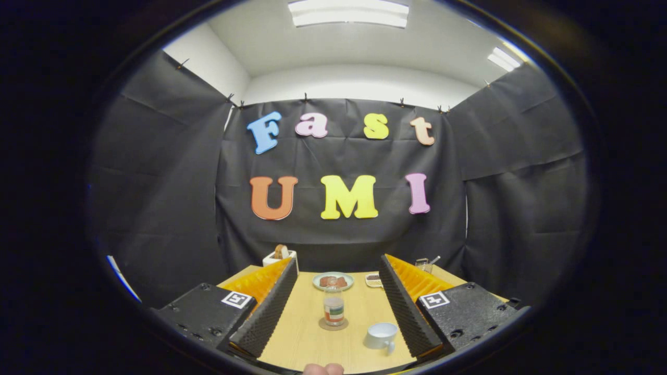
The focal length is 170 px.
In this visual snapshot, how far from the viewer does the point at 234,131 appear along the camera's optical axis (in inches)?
40.25

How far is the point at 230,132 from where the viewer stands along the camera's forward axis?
1.004m

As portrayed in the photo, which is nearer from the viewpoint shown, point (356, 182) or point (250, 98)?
point (356, 182)

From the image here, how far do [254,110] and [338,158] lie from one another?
0.867 m

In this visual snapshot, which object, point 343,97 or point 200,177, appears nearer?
point 200,177

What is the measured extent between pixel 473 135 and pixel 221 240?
6.656 feet

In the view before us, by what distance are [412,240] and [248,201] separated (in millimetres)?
1105

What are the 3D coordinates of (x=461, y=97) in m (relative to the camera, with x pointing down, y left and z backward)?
(-1.507, -1.752, -1.498)

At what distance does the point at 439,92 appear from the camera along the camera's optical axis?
1.503 metres

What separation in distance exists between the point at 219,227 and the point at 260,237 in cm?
32.0

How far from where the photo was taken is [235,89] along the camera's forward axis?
4.819ft

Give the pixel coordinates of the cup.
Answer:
(381, 335)

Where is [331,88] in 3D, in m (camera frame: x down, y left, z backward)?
(-1.262, 0.078, -1.506)

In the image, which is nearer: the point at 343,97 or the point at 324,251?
the point at 324,251

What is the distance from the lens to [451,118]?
3.597ft

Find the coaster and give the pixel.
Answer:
(333, 324)

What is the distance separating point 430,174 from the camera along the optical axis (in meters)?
1.036

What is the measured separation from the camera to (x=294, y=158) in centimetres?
105.0

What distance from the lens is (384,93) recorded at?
1476 mm
